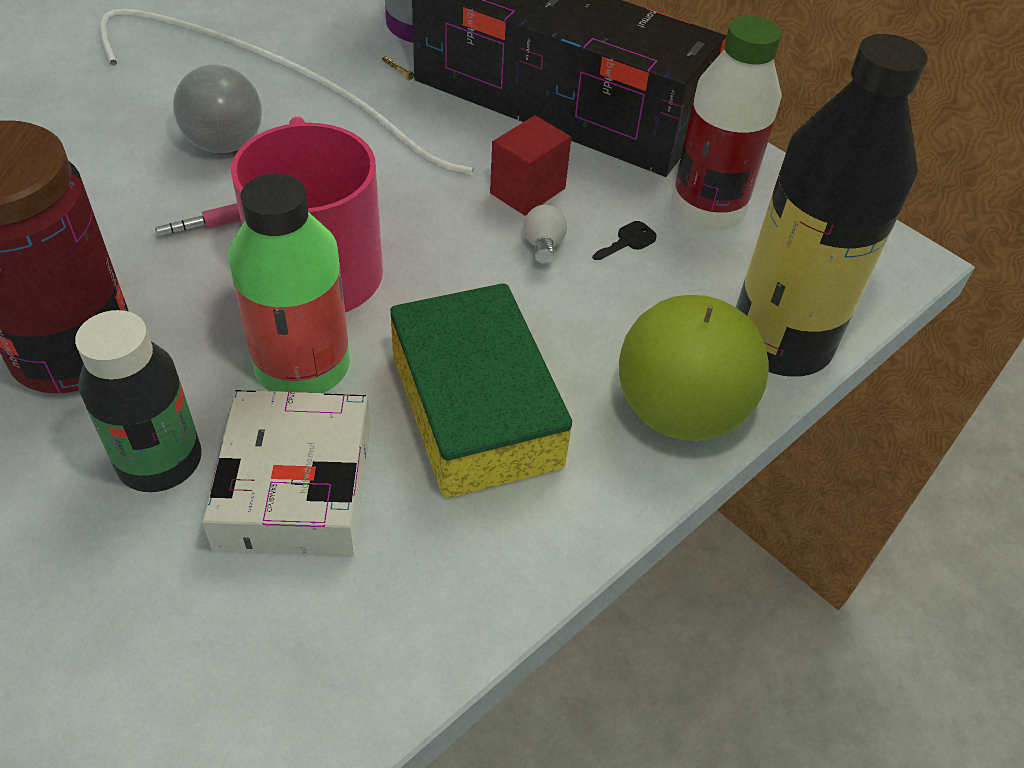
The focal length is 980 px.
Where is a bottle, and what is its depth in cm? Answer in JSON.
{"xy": [729, 127], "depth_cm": 58.3}
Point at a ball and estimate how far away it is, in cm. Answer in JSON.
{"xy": [217, 108], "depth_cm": 62.6}
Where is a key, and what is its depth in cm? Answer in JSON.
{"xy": [630, 239], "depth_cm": 62.9}
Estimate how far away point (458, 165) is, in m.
0.665
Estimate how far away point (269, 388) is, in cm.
53.7
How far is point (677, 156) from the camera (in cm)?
67.9
